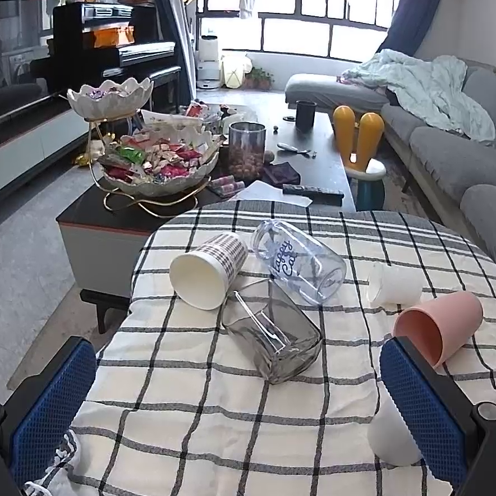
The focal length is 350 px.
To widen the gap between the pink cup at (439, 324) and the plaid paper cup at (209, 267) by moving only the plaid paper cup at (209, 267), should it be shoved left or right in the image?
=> left
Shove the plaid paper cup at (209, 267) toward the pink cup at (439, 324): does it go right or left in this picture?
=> right
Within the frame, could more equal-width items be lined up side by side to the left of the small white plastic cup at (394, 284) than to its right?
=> yes
